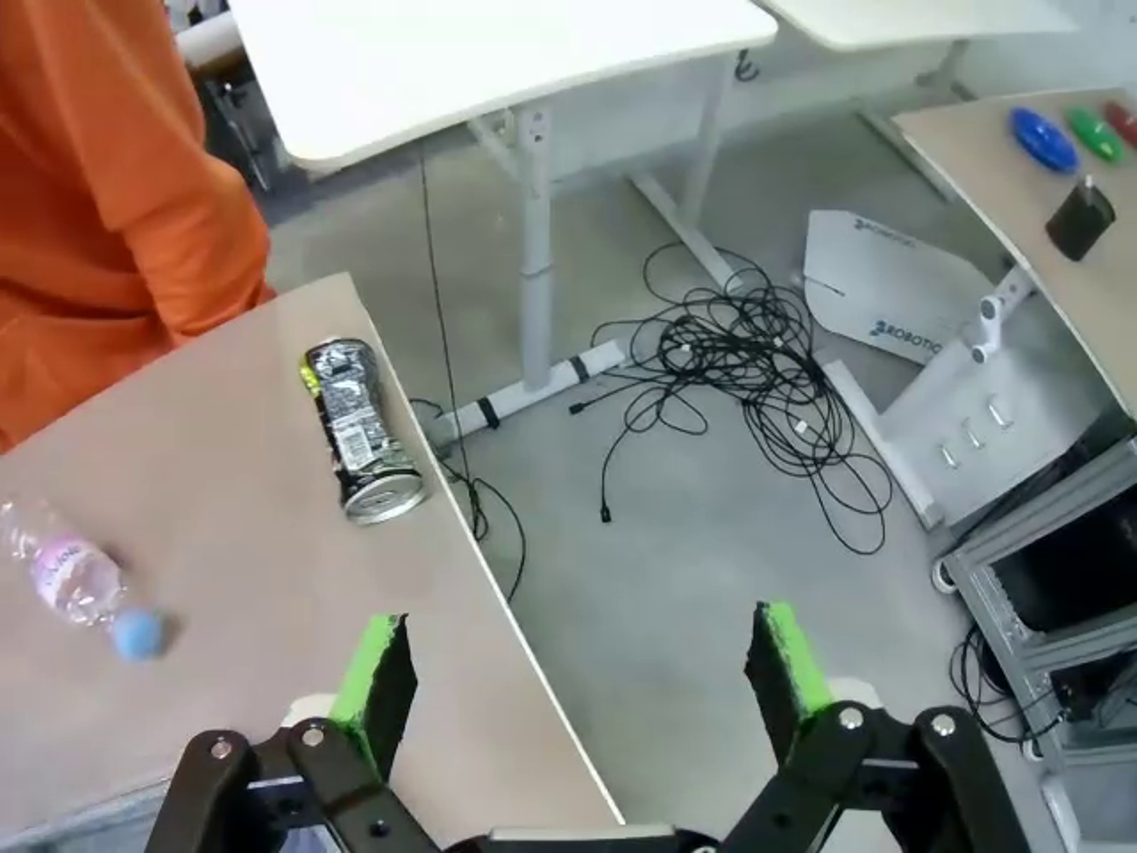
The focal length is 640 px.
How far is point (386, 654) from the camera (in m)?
0.12
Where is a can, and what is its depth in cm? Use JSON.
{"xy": [381, 480], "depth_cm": 35.5}
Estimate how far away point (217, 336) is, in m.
0.44
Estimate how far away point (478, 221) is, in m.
1.61
